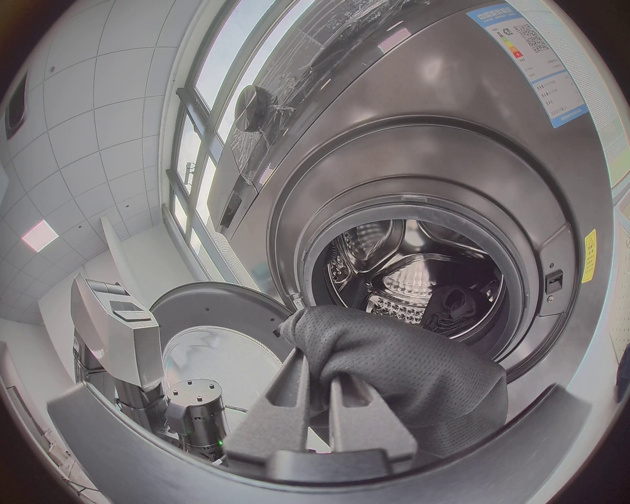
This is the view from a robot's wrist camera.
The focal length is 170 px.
Depth of the surface at [312, 241] from the viewer?
0.23 meters
Next: depth of the surface at [195, 206] minus depth of the surface at [187, 318].
2.05 meters
Give me the range from the camera to the surface at [310, 166].
0.18 meters
The surface at [312, 241] is how far from the surface at [195, 206]?
2.92 meters
